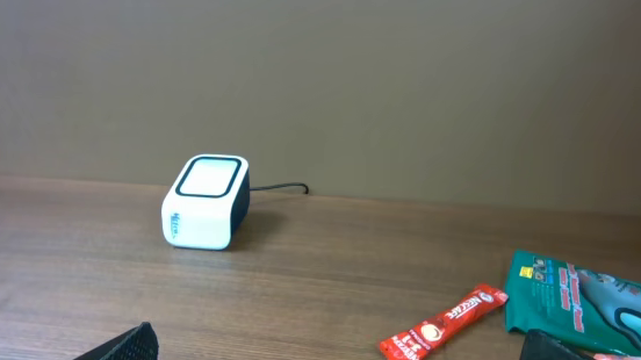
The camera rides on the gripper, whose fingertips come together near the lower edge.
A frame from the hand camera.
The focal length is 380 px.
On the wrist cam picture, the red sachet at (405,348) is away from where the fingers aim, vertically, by 18 centimetres down.
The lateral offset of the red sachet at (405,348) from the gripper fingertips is 6 centimetres right.
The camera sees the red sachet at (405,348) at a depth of 33 centimetres.
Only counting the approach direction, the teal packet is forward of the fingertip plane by 22 centimetres.
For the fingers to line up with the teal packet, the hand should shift 26 centimetres right.
